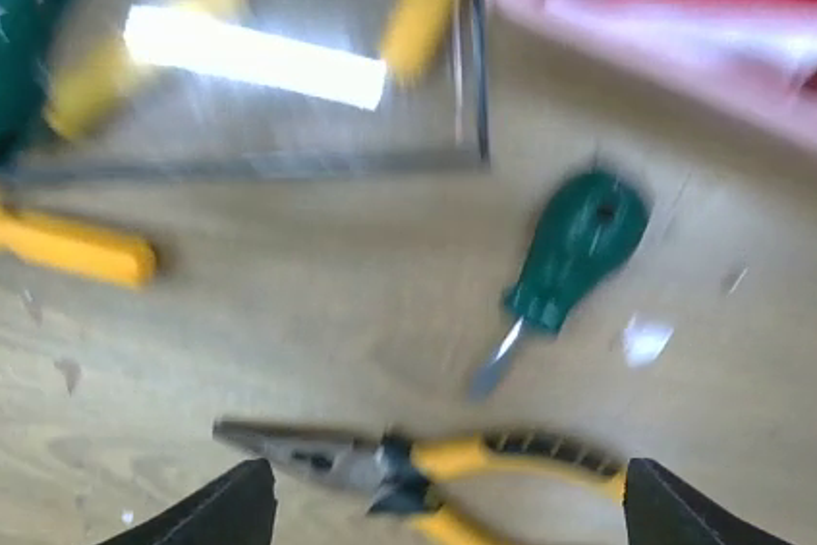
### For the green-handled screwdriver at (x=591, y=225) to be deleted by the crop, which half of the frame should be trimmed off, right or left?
right

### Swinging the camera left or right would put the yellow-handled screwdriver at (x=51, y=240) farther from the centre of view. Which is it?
right

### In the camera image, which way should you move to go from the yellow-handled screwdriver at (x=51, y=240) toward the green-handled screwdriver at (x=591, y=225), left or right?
right

